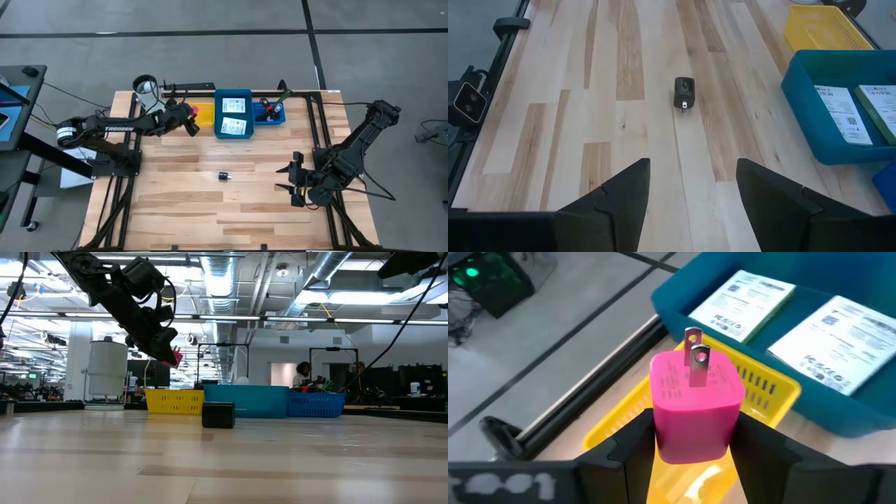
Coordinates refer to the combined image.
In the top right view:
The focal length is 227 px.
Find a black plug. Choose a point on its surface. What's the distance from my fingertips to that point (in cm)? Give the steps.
Where the fingertips would meet: pixel (694, 166), depth ≈ 10.9 cm
Black plug: pixel (685, 92), depth ≈ 34.6 cm
Forward = object depth − fingertip depth = 34.6 − 10.9 = 23.7 cm
Right of the fingertips ≈ 0.8 cm
Down from the fingertips ≈ -7.3 cm
Distance = √(forward² + right² + down²) = √(23.7² + 0.8² + (-7.3)²) = 24.8 cm
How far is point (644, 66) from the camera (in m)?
0.414
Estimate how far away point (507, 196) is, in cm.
27.3
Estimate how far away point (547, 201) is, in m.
0.274
